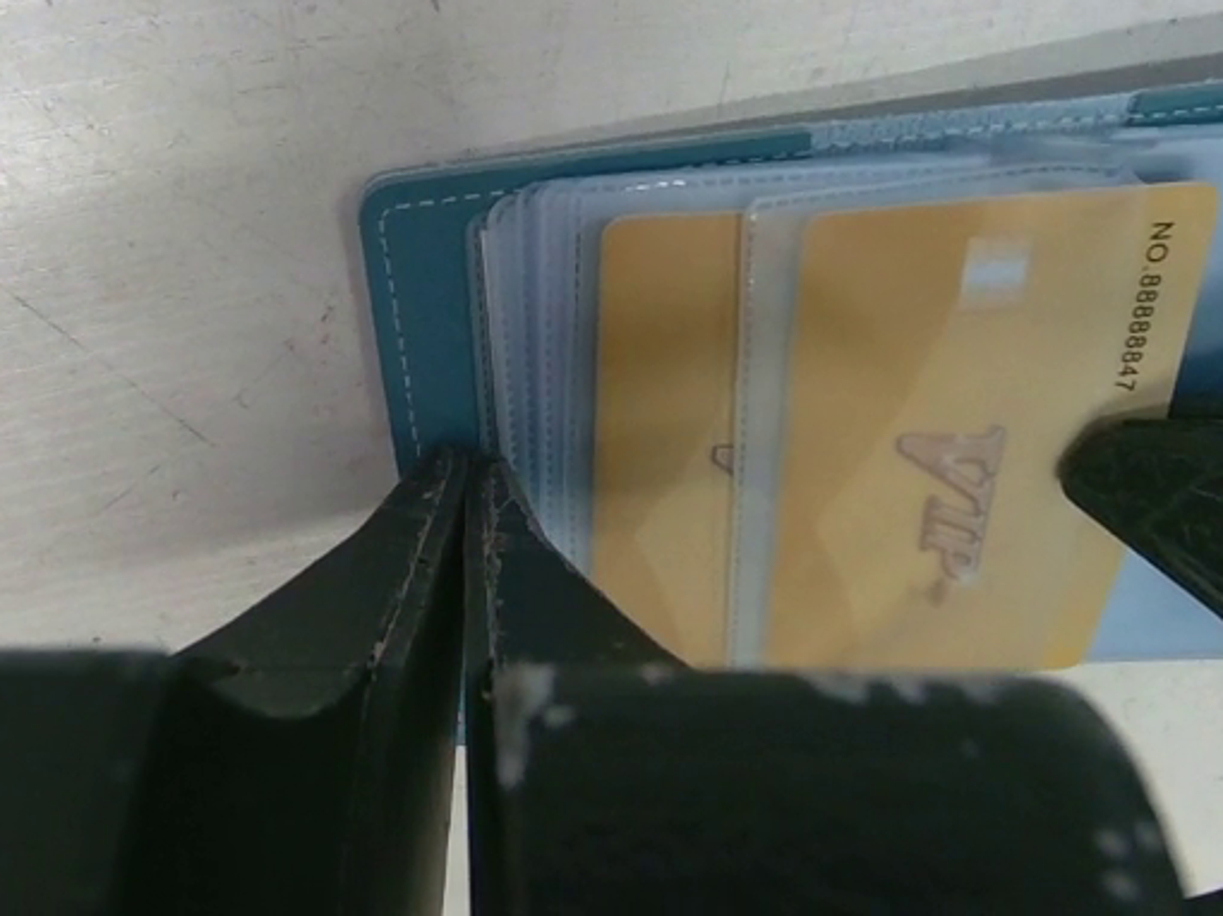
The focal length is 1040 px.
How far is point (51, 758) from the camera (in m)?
0.031
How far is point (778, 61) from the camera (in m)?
0.133
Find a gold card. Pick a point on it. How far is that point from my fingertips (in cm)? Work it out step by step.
Where the fingertips would meet: at (464, 471), depth ≈ 14.9 cm
Gold card: at (665, 255), depth ≈ 13.2 cm
Ahead = object depth − fingertip depth = 13.2 − 14.9 = -1.7 cm
Right of the fingertips ≈ 2.6 cm
Down from the fingertips ≈ -2.9 cm
Straight-line distance = √(ahead² + right² + down²) = √((-1.7)² + 2.6² + (-2.9)²) = 4.2 cm
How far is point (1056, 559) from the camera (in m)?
0.162
